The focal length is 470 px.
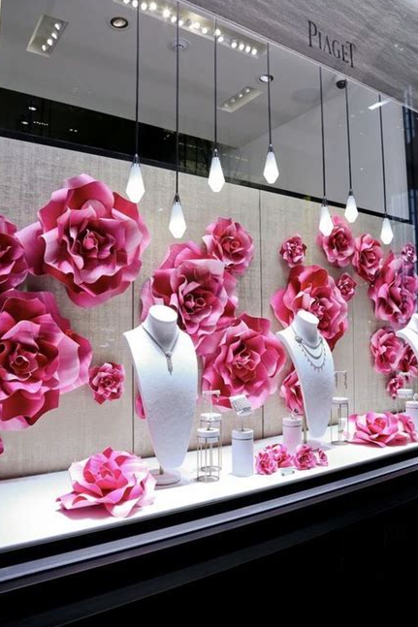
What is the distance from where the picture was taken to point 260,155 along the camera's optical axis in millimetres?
1774

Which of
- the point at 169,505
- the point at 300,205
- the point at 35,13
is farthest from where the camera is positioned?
the point at 300,205

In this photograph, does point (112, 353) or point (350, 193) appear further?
point (350, 193)

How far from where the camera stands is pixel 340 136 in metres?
1.99

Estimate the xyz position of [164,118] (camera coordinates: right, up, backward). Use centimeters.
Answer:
(-15, 64, -156)

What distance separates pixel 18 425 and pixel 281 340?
33.2 inches

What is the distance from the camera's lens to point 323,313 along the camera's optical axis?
6.47 feet

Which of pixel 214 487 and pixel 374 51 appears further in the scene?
pixel 374 51

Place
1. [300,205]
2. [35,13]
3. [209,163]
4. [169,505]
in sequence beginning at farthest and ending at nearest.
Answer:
[300,205] > [209,163] > [35,13] > [169,505]

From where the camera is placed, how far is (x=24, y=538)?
0.86 metres

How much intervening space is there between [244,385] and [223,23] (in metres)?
1.11

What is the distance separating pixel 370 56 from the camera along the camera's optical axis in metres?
1.40

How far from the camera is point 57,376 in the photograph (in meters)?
1.23

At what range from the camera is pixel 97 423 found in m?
1.41

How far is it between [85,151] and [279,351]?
3.15ft

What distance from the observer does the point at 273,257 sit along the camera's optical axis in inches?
75.9

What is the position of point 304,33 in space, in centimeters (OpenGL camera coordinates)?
(25, 75, -125)

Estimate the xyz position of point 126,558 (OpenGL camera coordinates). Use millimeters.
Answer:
(-146, -434, -854)

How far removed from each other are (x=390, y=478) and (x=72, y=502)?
845 millimetres

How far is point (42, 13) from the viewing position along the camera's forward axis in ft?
4.44

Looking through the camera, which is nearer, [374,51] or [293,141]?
[374,51]

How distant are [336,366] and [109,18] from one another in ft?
5.21

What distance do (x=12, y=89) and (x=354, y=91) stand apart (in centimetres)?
114
